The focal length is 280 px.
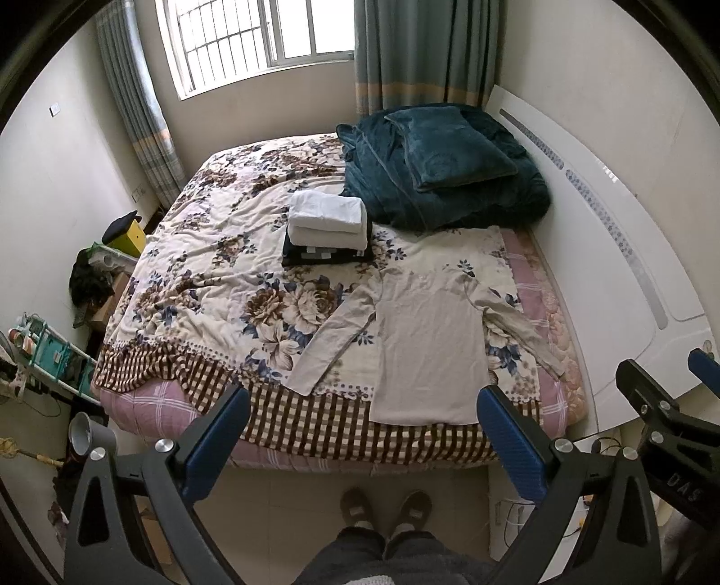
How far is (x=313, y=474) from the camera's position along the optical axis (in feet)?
2.992

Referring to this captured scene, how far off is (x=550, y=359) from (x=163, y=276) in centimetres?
144.1

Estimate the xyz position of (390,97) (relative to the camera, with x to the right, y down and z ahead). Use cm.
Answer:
(18.4, -130.4, 137.6)

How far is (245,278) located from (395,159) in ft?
2.457

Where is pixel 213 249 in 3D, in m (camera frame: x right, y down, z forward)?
(-0.593, -0.217, 0.970)

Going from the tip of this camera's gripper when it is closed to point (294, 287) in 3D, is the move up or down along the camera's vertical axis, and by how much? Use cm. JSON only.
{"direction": "up", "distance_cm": 8.4}

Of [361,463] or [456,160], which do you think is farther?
[456,160]

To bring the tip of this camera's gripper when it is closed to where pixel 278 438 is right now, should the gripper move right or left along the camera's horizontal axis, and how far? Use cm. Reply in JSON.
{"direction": "left", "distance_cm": 20.8}

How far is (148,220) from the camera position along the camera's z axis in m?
1.788

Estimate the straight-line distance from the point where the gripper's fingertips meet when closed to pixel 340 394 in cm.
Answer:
56.7

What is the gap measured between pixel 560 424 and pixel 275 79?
2304mm

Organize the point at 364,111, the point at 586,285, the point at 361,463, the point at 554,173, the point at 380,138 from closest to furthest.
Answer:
the point at 361,463 < the point at 586,285 < the point at 554,173 < the point at 380,138 < the point at 364,111

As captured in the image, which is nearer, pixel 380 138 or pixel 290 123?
pixel 380 138

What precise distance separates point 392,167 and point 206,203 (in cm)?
93.4

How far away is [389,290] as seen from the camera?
0.846m

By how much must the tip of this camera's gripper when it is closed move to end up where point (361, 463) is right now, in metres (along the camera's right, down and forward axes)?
(-0.001, 0.362, 0.464)

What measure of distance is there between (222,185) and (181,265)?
1.928 ft

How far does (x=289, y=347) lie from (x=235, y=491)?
751 millimetres

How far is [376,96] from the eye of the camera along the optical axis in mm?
1370

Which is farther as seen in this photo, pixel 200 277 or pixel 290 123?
pixel 290 123

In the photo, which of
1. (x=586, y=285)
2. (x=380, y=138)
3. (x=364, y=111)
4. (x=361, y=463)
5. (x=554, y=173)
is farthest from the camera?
(x=364, y=111)

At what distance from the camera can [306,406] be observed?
643 millimetres

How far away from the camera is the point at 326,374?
69.1 cm

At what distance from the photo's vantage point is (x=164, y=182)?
1704 mm

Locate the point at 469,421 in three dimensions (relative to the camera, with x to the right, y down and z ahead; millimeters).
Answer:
(267, 293, 597)

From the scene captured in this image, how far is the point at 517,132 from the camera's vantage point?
3.377ft

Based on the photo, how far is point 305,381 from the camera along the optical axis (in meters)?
0.677
